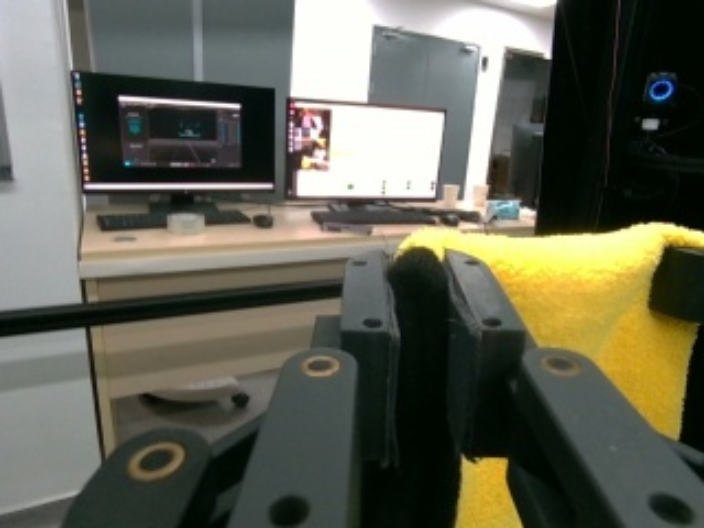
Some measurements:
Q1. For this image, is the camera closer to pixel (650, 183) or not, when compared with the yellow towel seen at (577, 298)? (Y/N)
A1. N

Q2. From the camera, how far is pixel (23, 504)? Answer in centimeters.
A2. about 122.7 cm

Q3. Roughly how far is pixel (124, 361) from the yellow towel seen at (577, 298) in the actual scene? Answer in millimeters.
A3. about 1358 mm

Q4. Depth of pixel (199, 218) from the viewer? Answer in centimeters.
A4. about 134.8 cm

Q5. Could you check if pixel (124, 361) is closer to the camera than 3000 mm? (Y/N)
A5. Y

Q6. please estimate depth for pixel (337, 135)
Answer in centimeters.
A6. about 172.3 cm

